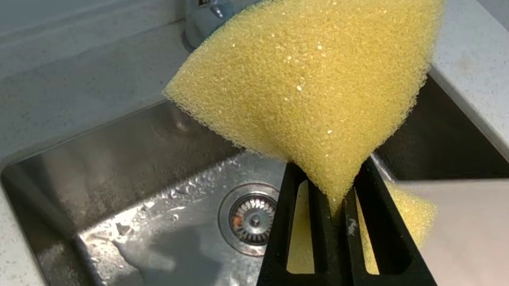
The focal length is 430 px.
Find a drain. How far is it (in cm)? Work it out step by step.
Pixel: (247, 208)
Endpoints: (237, 249), (254, 183)
Span in pixels = √((254 - 237)² + (249 - 183)²) = 68 px
True span ≈ 9.6 cm
Distance = focal length × true span / span in pixels = 430 × 9.6 / 68 = 60.7 cm
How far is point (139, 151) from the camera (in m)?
0.472
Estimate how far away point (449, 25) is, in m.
0.551
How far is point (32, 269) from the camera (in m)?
0.352
